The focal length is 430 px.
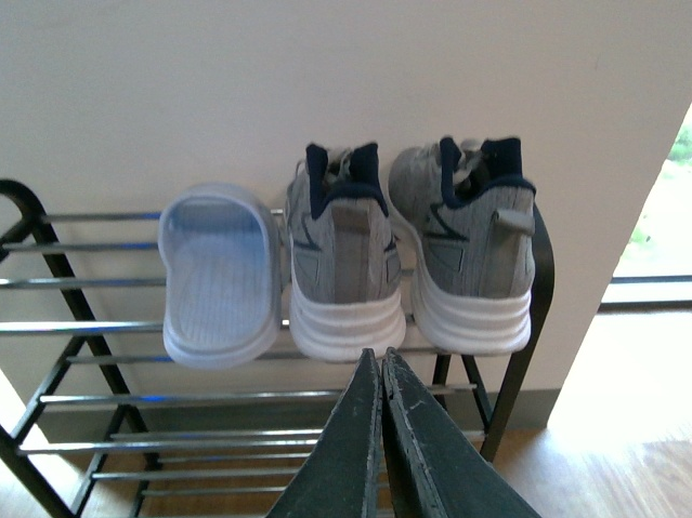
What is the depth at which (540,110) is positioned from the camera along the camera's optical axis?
18.16 inches

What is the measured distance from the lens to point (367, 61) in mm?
426

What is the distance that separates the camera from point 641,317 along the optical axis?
3.908 feet

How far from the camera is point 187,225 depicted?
38.0cm

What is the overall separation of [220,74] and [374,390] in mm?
423

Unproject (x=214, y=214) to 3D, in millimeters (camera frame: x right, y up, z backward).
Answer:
(-117, 40, -386)

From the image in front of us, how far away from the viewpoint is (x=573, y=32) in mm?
420

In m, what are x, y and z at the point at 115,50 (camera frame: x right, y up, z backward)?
(-0.220, 0.199, -0.409)

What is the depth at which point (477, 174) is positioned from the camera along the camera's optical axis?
1.025 feet

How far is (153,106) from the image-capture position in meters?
0.440

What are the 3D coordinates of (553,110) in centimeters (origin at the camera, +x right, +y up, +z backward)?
(22.3, 15.9, -46.2)

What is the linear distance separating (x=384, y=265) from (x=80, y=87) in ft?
1.209

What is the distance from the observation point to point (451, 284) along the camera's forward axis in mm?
278

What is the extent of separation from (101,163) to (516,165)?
42.7cm

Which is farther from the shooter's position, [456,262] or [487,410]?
[487,410]

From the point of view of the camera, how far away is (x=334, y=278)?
10.71 inches

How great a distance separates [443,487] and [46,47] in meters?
0.509

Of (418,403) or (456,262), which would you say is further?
(456,262)

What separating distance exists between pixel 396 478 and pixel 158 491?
2.707 feet

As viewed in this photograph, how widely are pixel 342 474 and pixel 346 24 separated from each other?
427 millimetres

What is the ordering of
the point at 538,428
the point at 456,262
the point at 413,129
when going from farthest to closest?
the point at 538,428 → the point at 413,129 → the point at 456,262

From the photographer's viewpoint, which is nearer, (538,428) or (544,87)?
(544,87)

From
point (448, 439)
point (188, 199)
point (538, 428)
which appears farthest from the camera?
point (538, 428)
